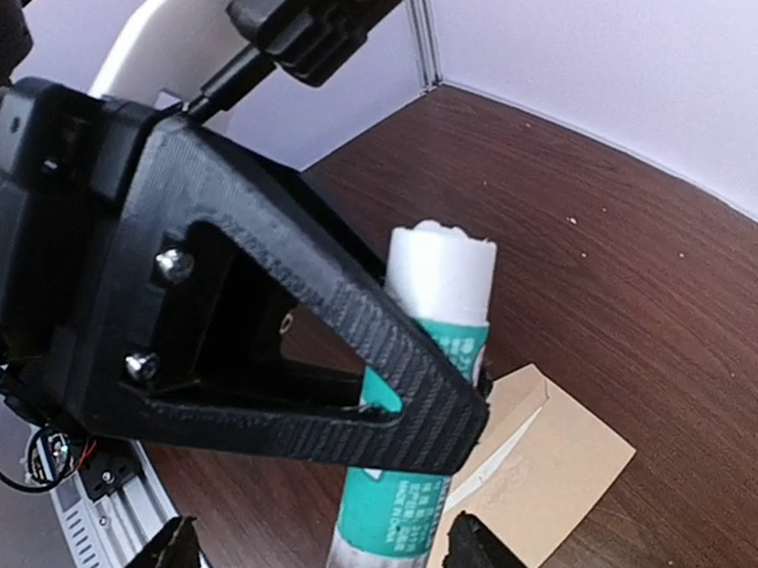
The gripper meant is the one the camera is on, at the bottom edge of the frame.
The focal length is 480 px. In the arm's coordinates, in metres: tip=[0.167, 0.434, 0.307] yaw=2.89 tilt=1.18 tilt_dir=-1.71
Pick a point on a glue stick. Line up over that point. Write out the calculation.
Glue stick: at (440, 270)
Where the gripper would land: (326, 547)
Gap right in the image ~ 0.033 m
Gap up in the image ~ 0.037 m
Image right, in the arm's axes = (cos(yaw), sin(yaw)) = (cos(2.89), sin(2.89)) = (-0.969, 0.249)
Image up, in the arm's axes = (-sin(yaw), cos(yaw)) = (-0.249, -0.969)
Move = gap right * image right + gap up * image up = 0.033 * (-0.969, 0.249) + 0.037 * (-0.249, -0.969) = (-0.041, -0.028) m
Goal = tip + move = (0.167, 0.434) + (-0.041, -0.028) = (0.126, 0.406) m
Length of the move = sqrt((-0.041)**2 + (-0.028)**2) = 0.050 m
Lined up before the move (within 0.02 m)? 0.050 >= 0.02, so no
